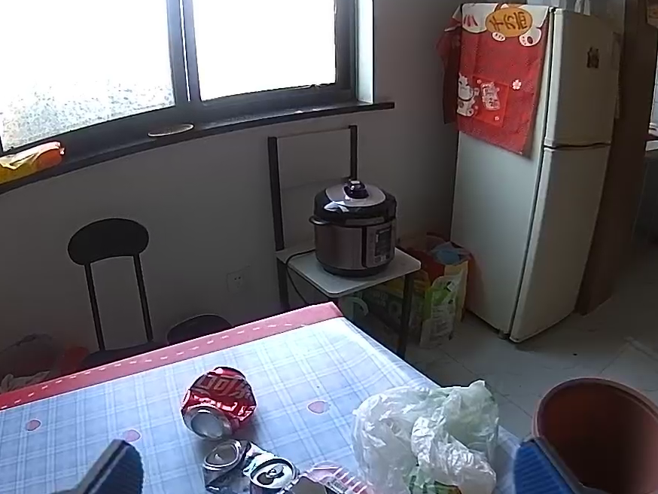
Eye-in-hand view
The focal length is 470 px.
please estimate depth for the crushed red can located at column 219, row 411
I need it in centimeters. 56.6
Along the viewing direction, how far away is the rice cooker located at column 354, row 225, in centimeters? 141.1
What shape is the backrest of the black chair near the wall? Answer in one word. Oval
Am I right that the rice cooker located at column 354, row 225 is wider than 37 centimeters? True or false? False
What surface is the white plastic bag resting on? It is on a table covered with a light blue checked tablecloth.
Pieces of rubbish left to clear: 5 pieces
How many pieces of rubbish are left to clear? 5 pieces
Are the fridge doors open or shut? They are shut
